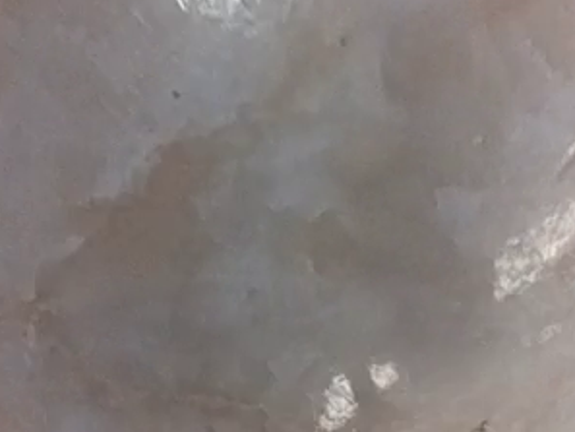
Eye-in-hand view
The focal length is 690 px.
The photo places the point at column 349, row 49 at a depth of 11.4 cm.
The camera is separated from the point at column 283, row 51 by 11.5 cm.
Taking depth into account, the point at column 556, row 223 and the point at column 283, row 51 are 5.8 cm apart.
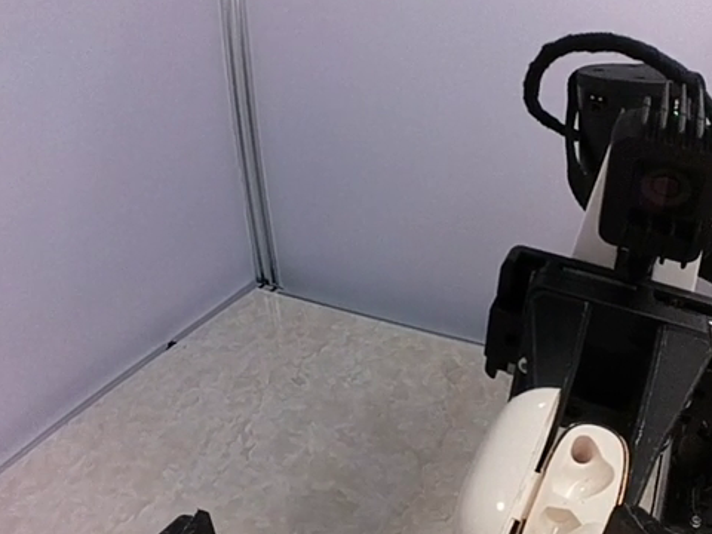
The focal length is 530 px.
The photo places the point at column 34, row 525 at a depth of 47.4 cm.
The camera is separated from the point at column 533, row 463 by 11.8 cm.
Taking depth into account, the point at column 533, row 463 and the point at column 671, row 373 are 6.1 cm apart.
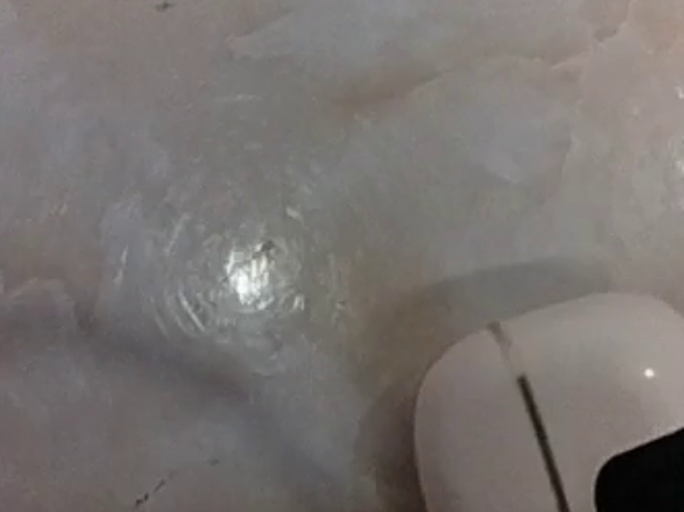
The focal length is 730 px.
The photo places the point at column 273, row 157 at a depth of 11.7 cm.
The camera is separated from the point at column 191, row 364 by 11.1 cm.
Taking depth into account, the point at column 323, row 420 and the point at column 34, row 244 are 5.6 cm apart.
